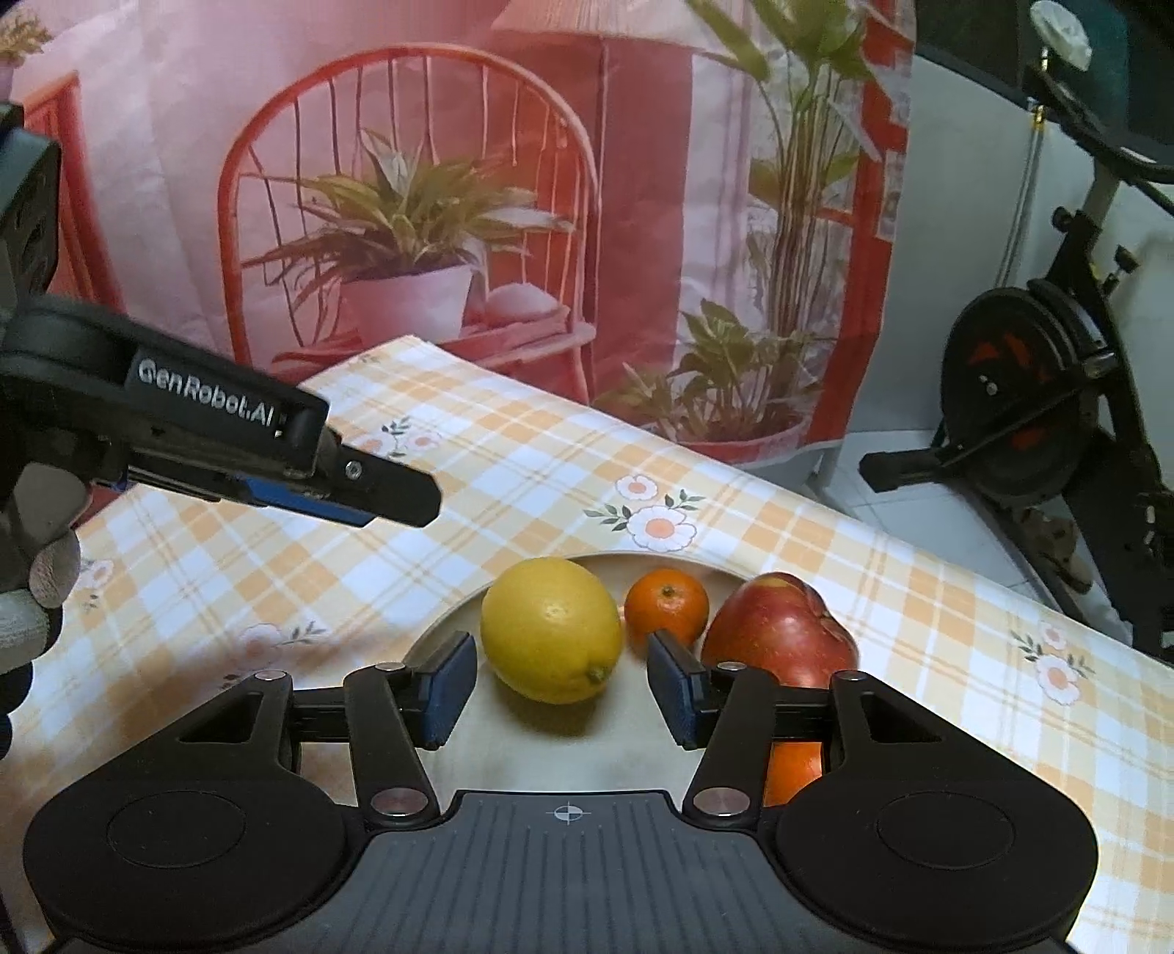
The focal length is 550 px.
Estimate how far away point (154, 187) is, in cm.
35.5
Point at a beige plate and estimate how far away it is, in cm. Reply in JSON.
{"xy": [511, 743], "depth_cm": 21.0}
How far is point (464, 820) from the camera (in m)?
0.055
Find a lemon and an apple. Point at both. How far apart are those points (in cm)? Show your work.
Lemon: pixel (552, 630), depth: about 19.6 cm
Apple: pixel (772, 624), depth: about 18.5 cm
Gap in the image plane: about 8.0 cm
Depth gap = 19.6 - 18.5 = 1.1 cm
Distance = sqrt(gap in the image plane^2 + depth gap^2) = sqrt(8.0^2 + 1.1^2) = 8.1 cm
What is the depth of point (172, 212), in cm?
38.2
